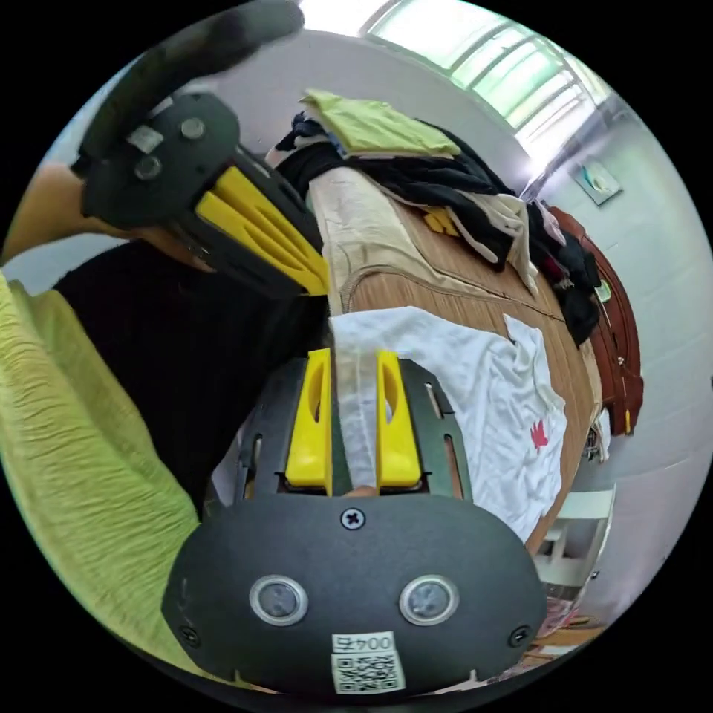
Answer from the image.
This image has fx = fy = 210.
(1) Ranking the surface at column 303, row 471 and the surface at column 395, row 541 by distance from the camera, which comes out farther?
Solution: surface at column 303, row 471
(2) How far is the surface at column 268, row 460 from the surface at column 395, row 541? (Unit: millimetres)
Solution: 47
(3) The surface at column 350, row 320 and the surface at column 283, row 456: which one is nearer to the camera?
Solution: surface at column 283, row 456
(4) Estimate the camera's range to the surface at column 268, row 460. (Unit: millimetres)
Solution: 63
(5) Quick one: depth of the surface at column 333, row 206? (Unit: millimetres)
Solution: 284
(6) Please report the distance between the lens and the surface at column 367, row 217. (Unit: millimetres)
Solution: 278
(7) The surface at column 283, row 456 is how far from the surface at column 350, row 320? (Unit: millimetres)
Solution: 172
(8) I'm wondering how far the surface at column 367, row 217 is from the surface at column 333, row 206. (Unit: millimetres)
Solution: 62
